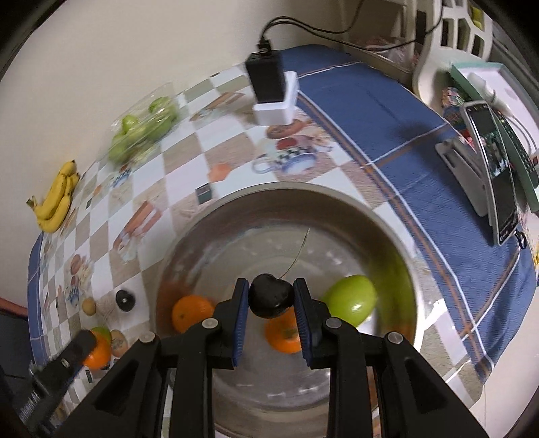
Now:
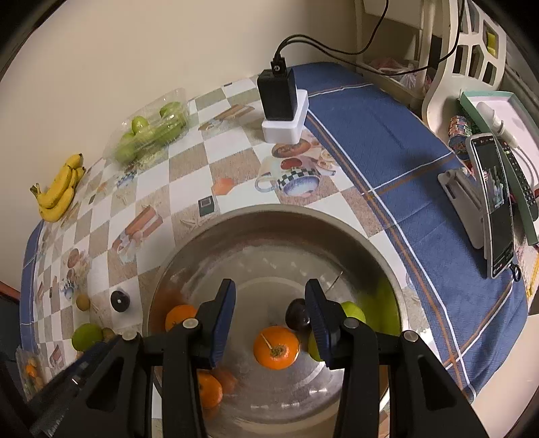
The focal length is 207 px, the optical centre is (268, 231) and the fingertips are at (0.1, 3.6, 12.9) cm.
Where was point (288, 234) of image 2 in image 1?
[290, 212]
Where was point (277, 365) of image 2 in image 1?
[292, 347]
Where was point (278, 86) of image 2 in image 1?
[266, 68]
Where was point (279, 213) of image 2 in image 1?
[279, 191]
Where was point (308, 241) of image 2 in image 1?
[311, 217]
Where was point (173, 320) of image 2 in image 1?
[181, 312]
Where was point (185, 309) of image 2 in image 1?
[192, 299]
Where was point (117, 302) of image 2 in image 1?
[123, 302]
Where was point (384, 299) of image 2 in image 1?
[395, 270]
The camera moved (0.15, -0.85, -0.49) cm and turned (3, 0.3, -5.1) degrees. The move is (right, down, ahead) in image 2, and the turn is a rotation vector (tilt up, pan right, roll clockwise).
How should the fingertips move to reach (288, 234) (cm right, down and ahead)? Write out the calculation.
Match in image 1: (290, 212)
Lens distortion: small
With the camera's turn undone = (290, 212) rotated by (-3, -0.3, 5.1) degrees = (290, 225)
Parallax in y = 225 − 234 = -9 px, too small to triangulate
Depth ≈ 19.9 cm
Right of the camera = (x − centre x) × depth / focal length = (288 − 268) × 19.9 / 207 = 1.9 cm
Down from the camera = (y − centre y) × depth / focal length = (234 − 231) × 19.9 / 207 = 0.3 cm
From the fingertips = (right, down, depth) − fingertips = (1.9, 0.3, 19.9) − (0.1, 3.6, 12.9) = (1.8, -3.3, 7.0) cm
Would the fingertips close on that exact spot? no
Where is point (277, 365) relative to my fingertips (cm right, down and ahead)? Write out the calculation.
Match in image 1: (292, 347)
Lens distortion: too large to triangulate
Depth ≈ 13.6 cm
Right of the camera ≈ 0.7 cm
Down from the camera ≈ 10.3 cm
From the fingertips = (right, down, depth) − fingertips = (0.7, 10.3, 13.6) − (0.1, 3.6, 12.9) = (0.6, 6.7, 0.7) cm
Would the fingertips close on that exact spot? no
